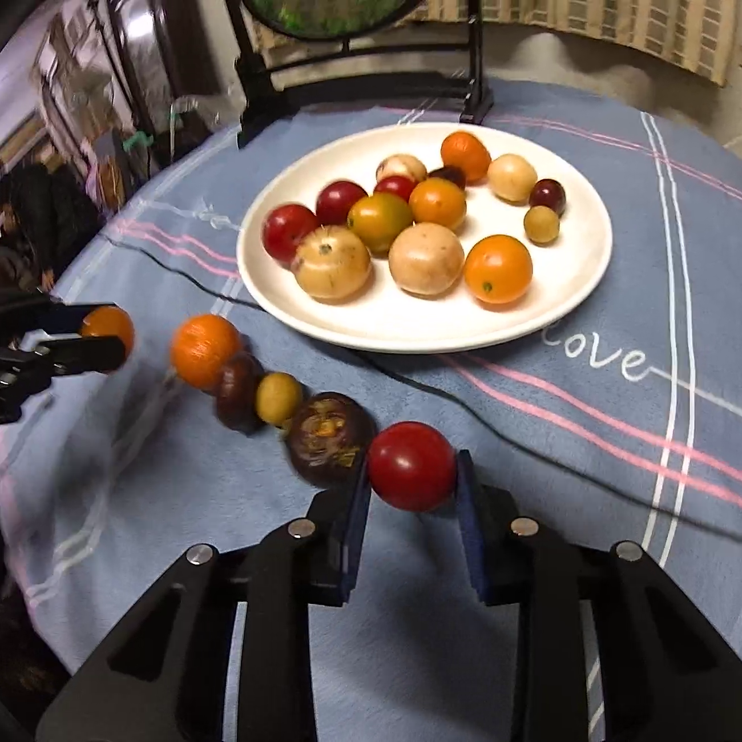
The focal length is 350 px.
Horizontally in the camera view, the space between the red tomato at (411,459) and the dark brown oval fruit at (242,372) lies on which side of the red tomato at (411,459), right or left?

Left

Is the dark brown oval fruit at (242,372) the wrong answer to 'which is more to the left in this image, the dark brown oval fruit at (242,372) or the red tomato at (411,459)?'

No

